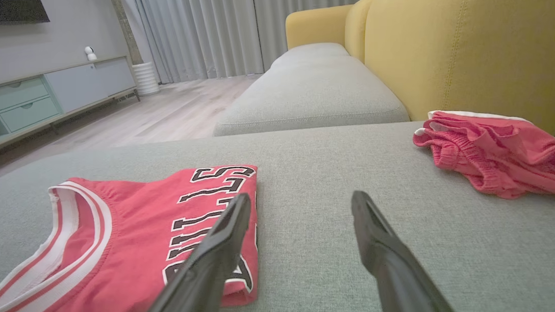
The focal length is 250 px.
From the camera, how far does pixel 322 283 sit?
182 mm

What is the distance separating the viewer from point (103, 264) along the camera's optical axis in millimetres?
201

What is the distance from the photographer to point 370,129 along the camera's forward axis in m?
0.427

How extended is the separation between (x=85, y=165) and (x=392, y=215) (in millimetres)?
509

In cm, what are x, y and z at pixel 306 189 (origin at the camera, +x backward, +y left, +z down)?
(-28.0, -3.3, 3.8)

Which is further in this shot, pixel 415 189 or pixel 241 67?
pixel 241 67

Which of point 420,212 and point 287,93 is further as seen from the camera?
point 287,93

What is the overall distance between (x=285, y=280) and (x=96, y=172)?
380 millimetres

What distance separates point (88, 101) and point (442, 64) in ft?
9.180

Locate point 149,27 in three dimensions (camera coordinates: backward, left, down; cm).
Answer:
(-365.5, 172.4, -173.9)

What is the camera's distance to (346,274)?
0.184 m

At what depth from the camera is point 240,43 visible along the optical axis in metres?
3.671

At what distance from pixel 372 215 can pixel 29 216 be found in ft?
1.414

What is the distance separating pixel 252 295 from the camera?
0.583 feet

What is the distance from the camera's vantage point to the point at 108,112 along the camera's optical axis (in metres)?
2.731

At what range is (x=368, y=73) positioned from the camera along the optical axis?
0.990m

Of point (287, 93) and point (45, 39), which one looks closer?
point (287, 93)
